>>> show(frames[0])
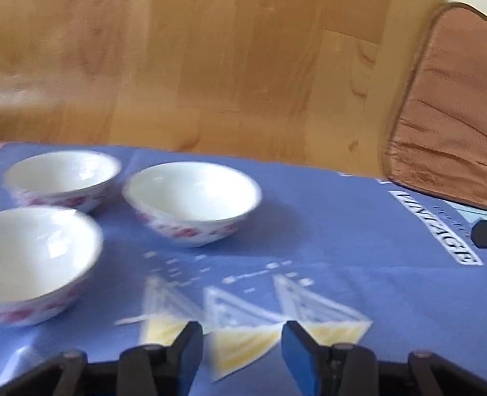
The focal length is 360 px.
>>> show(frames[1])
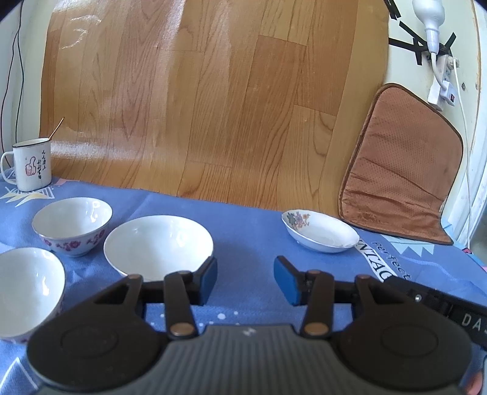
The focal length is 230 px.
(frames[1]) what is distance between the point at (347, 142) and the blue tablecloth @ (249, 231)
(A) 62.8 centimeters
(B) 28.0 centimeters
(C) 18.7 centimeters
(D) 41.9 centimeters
B
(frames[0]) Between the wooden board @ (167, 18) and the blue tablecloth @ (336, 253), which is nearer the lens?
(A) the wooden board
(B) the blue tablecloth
B
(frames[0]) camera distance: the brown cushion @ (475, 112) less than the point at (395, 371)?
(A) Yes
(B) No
B
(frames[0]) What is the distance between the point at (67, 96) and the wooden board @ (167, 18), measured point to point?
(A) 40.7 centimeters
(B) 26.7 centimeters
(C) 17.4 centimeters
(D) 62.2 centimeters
C
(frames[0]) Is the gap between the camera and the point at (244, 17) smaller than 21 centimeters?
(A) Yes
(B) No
B
